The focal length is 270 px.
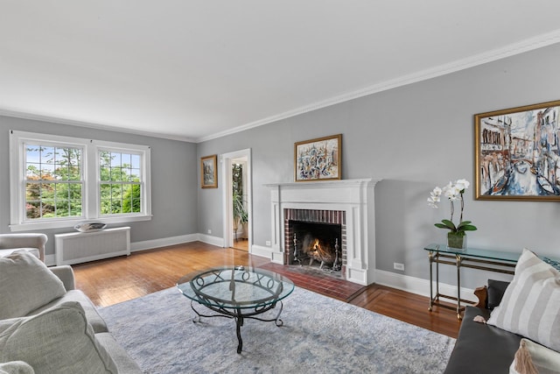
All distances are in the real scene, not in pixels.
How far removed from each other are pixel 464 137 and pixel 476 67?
2.32 ft

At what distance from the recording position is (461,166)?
285 cm

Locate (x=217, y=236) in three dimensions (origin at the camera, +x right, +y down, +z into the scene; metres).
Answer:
(-1.40, 1.10, 6.07)

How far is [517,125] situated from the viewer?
253 cm

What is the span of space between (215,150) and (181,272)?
290 centimetres

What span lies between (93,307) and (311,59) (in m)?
2.81

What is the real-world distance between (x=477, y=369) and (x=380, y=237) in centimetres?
228

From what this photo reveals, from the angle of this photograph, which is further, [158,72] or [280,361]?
[158,72]

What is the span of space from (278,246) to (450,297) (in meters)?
2.45

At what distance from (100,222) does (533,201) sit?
6218mm

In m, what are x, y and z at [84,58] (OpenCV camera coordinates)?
(-1.89, -1.25, 2.62)

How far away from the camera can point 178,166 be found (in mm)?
6281

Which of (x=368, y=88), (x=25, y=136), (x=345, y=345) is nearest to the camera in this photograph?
(x=345, y=345)

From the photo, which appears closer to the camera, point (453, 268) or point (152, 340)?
point (152, 340)

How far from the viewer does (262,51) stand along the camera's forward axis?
2.57 metres

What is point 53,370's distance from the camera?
0.70m

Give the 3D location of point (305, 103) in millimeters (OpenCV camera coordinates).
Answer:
(393, -1265, 4113)

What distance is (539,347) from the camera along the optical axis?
3.63 ft

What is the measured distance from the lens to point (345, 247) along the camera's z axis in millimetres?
3668

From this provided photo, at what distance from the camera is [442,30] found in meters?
2.28

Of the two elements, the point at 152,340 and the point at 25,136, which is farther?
the point at 25,136

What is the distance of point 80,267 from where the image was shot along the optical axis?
14.6ft

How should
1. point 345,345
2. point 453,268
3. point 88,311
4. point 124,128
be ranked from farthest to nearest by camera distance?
point 124,128 → point 453,268 → point 345,345 → point 88,311
